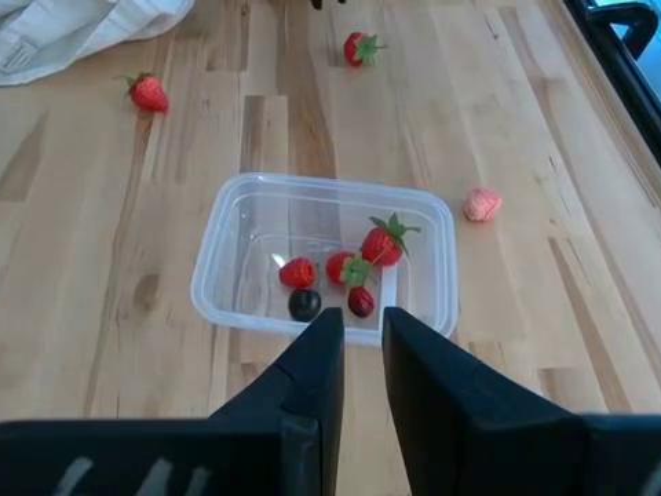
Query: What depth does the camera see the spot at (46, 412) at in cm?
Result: 29cm
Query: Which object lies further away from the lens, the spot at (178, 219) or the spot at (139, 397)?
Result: the spot at (178, 219)
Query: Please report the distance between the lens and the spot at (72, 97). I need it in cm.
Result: 44cm
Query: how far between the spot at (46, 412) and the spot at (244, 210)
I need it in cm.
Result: 20cm
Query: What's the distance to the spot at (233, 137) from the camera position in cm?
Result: 43cm
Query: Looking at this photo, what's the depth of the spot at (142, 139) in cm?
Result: 42cm
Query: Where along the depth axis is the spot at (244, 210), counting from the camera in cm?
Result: 37cm
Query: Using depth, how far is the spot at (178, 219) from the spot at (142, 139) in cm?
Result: 10cm
